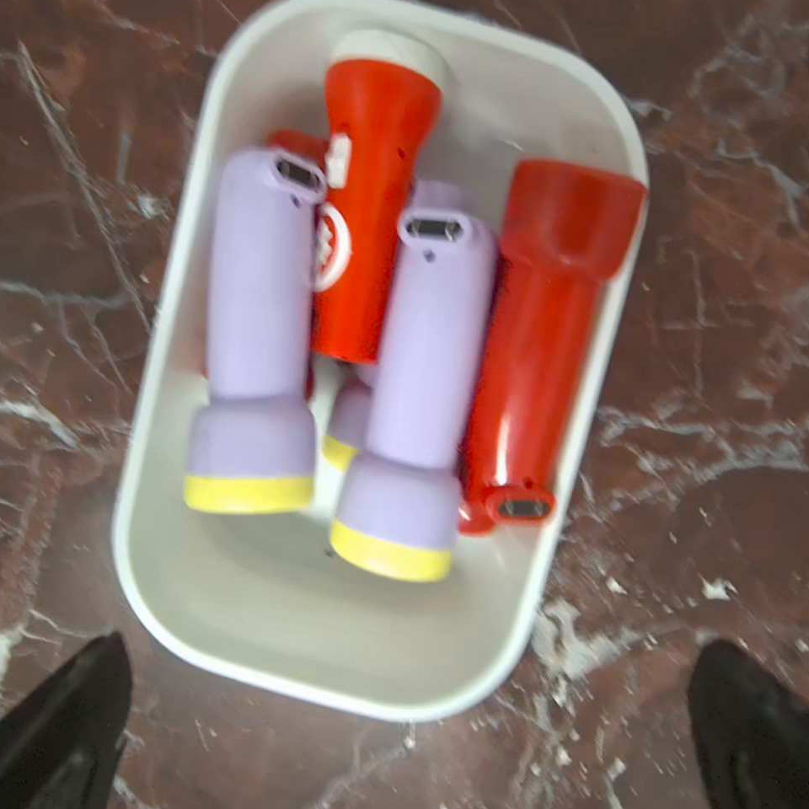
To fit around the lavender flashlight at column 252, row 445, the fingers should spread 0.037 m.
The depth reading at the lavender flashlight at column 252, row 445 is 0.190 m.
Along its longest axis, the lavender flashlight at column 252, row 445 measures 0.120 m.
